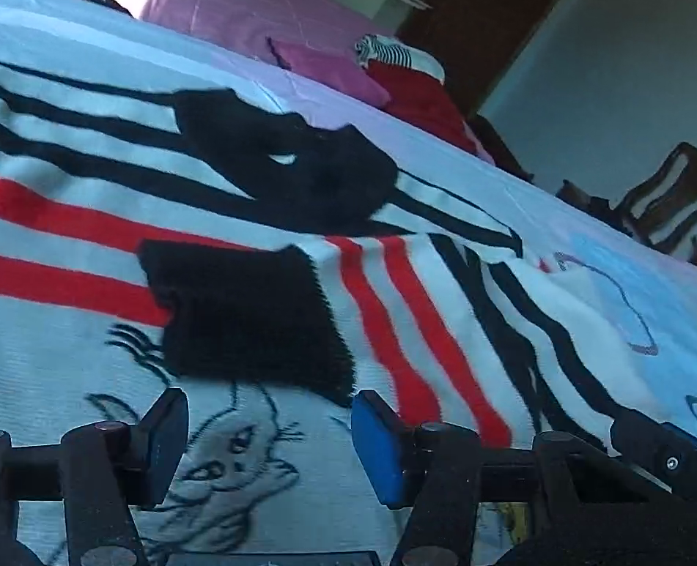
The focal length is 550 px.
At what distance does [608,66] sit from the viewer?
2.78 m

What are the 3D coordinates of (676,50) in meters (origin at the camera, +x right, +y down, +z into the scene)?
(1.830, -1.217, 2.382)

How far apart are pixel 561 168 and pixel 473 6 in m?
1.11

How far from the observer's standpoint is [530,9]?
3060 mm

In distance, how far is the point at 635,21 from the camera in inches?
103.30

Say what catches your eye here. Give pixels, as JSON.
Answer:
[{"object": "striped sweater", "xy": [50, 204]}]

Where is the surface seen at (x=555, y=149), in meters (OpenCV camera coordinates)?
(1.273, -0.790, 3.086)

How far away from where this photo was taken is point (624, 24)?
2687 millimetres

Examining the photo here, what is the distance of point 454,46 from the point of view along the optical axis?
3.16 metres

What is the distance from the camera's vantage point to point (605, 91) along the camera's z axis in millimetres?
2791

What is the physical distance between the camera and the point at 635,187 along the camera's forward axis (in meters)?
2.50

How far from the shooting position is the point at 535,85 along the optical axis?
10.771ft

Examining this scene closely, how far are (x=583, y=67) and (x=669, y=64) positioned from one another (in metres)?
0.63
